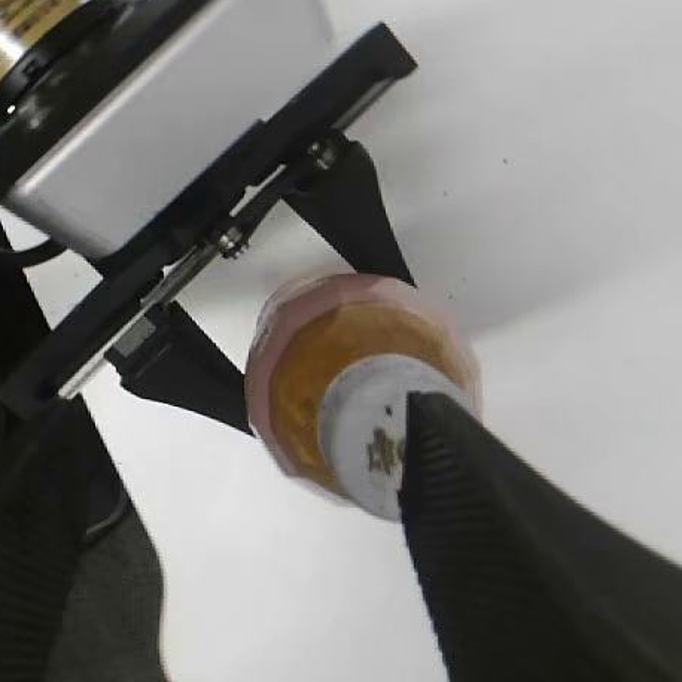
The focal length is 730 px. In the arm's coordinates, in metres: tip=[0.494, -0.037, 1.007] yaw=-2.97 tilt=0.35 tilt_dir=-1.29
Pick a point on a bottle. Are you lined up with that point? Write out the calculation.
Bottle: pixel (347, 343)
Going straight down, the gripper lands at: (255, 380)
Offset right in the picture ≈ 0.021 m
Offset up in the picture ≈ 0.012 m
Picture right, in the arm's axes = (cos(yaw), sin(yaw)) = (cos(-2.97), sin(-2.97)) = (-0.985, -0.171)
Picture up, in the arm's axes = (-sin(yaw), cos(yaw)) = (0.171, -0.985)
Move = offset right × picture right + offset up × picture up = 0.021 × (-0.985, -0.171) + 0.012 × (0.171, -0.985) = (-0.019, -0.015) m
Target = tip + move = (0.494, -0.037) + (-0.019, -0.015) = (0.475, -0.052) m
Length of the move = √((-0.019)² + (-0.015)²) = 0.024 m
Lined up (within 0.02 m)? 0.024 ≥ 0.02, so no
